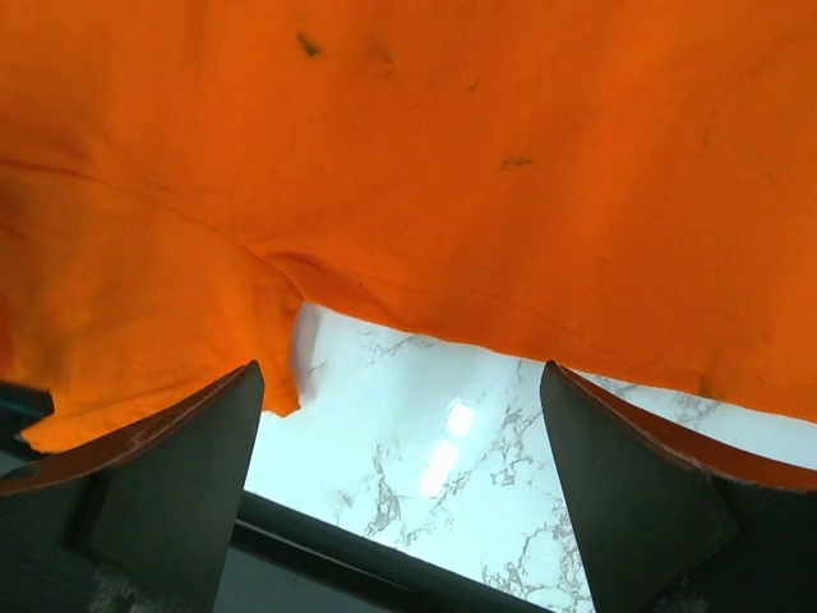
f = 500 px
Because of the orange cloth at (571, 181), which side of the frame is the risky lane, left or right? right
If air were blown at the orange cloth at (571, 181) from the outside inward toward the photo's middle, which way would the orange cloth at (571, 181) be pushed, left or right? left
